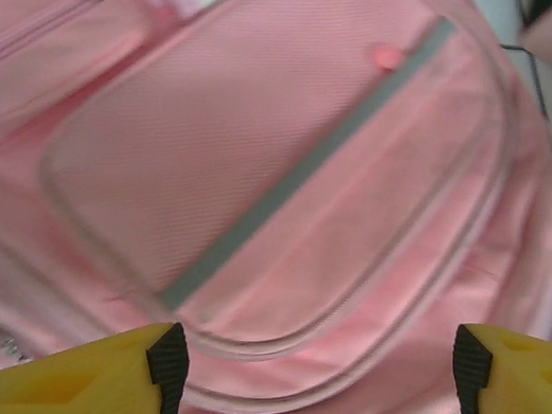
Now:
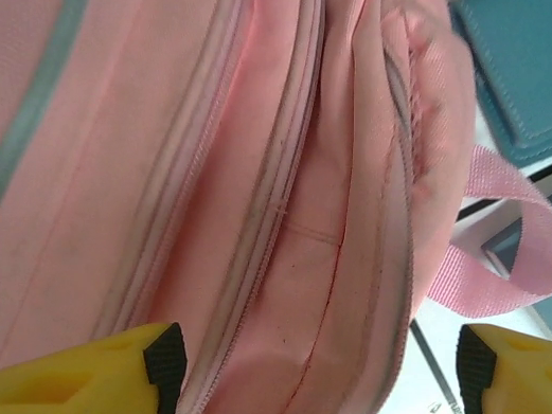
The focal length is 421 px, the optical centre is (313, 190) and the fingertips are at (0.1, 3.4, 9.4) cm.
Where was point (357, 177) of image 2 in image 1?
[531, 249]
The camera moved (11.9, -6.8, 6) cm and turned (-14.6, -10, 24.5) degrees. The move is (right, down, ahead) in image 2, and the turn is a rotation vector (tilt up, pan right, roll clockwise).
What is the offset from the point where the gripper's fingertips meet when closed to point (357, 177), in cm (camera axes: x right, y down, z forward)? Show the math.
Match in image 1: (531, 249)
Lens distortion: small
Corrected for the turn = (531, 249) rotated by (14.6, 10, -24.5) degrees = (622, 17)
Parallax in x = 622 − 357 = 265 px
Pixels from centre = 622 − 313 = 309 px
Depth = (focal length × move right − pixels from centre × move ahead) / parallax = (421 × 11.9 − 309 × 6) / 265 = (5009.9 − 1854) / 265 = 3155.9 / 265 = 11.9 cm
Right of the camera = (x − centre x) × depth / focal length = (357 − 313) × 11.9 / 421 = 1.2 cm
Down from the camera = (y − centre y) × depth / focal length = (177 − 190) × 11.9 / 421 = -0.4 cm
Offset = (right, down, depth) − fingertips = (1.2, -0.4, 11.9) − (0.1, 3.4, 9.4) = (1.1, -3.8, 2.5) cm
If I closed now, would that point be between the fingertips? no
